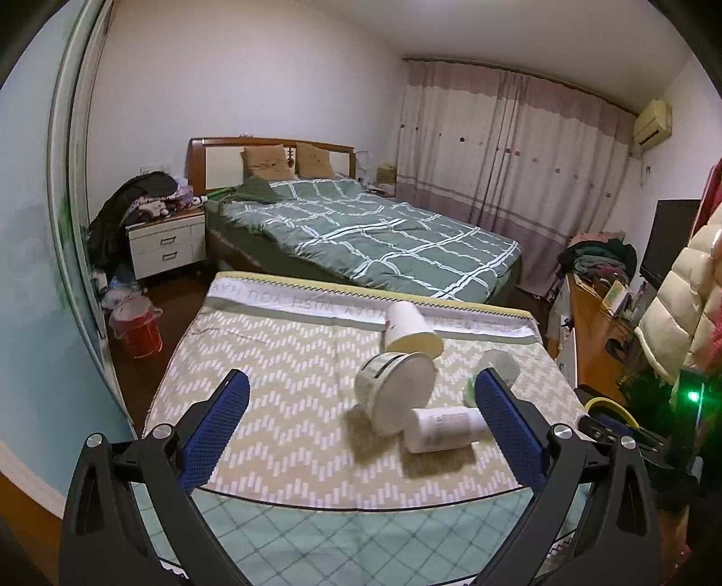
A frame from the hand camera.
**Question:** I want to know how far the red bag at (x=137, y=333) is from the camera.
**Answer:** Around 39.5 in

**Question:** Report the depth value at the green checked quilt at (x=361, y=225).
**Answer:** Around 61.6 in

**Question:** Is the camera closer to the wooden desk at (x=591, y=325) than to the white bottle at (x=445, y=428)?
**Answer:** No

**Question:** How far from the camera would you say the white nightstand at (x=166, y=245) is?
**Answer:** Around 59.6 in

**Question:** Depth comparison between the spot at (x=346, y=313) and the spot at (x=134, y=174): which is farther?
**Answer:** The spot at (x=134, y=174)

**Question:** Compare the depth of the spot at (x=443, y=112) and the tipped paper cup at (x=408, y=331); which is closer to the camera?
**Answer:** The tipped paper cup at (x=408, y=331)

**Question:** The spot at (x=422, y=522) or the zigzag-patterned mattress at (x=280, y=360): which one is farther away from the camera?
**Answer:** The zigzag-patterned mattress at (x=280, y=360)

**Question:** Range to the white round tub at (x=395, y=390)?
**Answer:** Around 9.9 in

